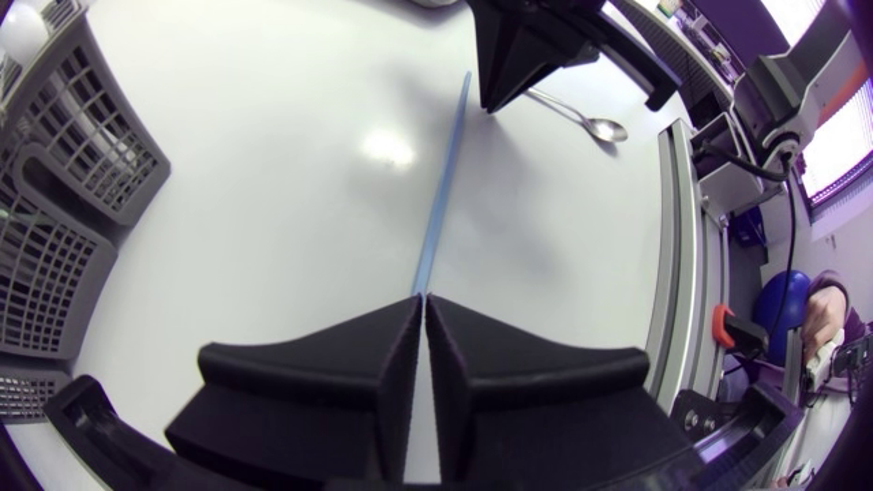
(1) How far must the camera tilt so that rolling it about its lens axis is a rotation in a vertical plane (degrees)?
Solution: ~67°
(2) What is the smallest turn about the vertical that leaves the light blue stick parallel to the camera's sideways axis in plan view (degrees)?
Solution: ~77°
